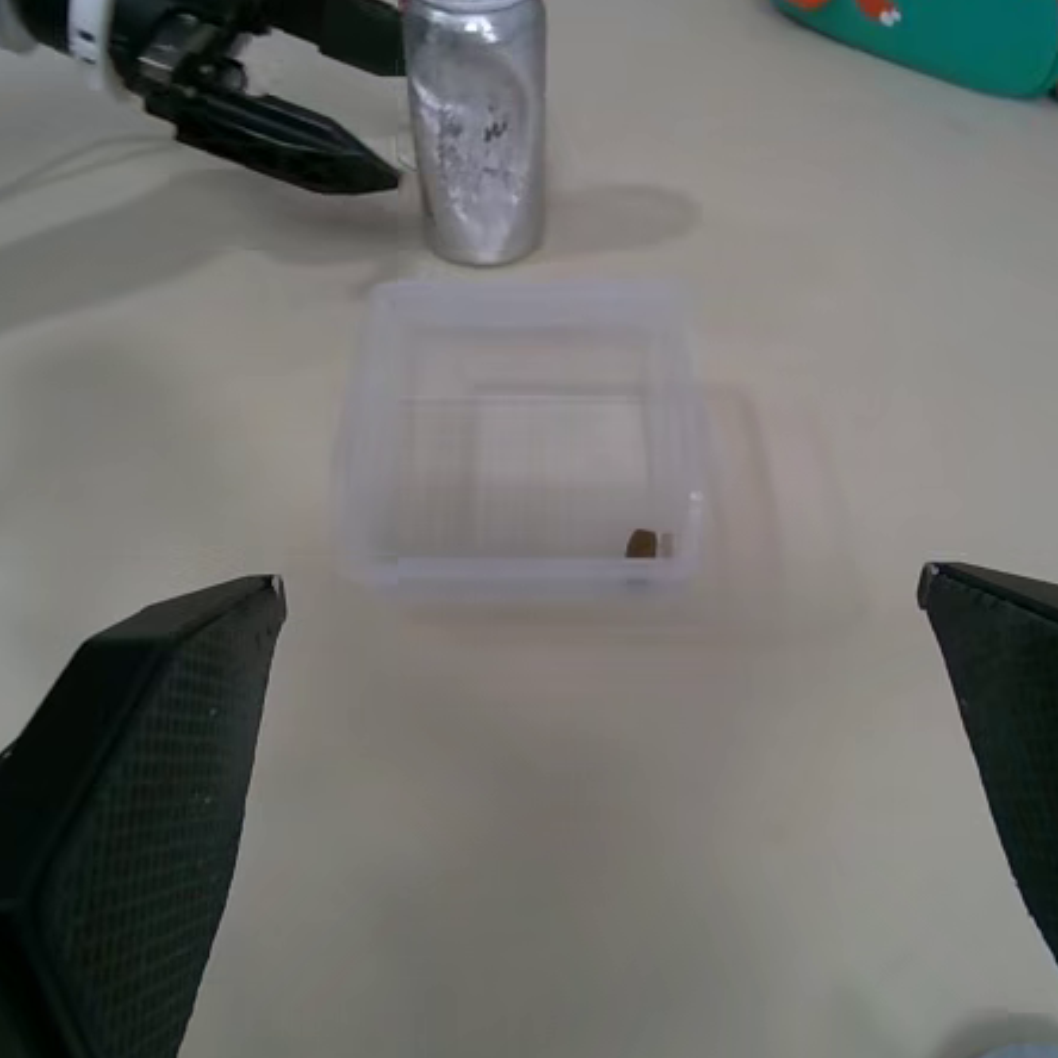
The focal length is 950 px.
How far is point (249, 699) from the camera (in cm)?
9.3
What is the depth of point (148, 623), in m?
0.08
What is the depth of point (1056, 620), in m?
0.08
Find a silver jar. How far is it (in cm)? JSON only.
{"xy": [473, 27], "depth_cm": 32.2}
